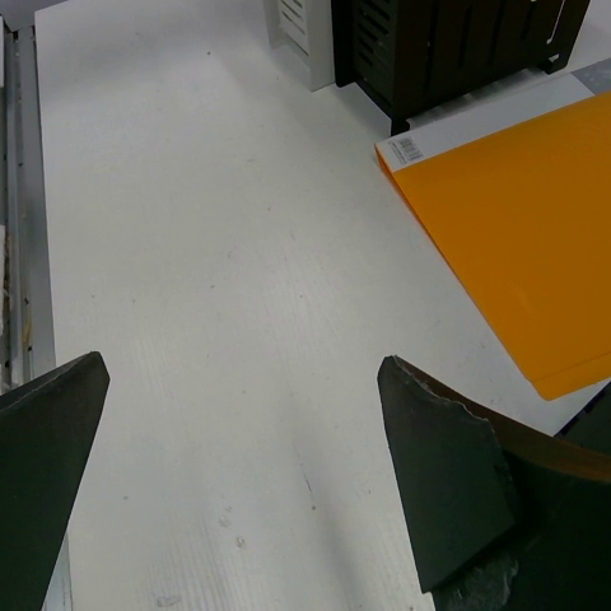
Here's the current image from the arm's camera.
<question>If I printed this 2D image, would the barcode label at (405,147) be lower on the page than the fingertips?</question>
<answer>no</answer>
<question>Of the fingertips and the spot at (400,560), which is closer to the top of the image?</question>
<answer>the fingertips</answer>
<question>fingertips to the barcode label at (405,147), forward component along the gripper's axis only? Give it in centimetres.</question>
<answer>about 30.0 cm</answer>
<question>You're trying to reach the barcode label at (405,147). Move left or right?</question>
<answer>right</answer>
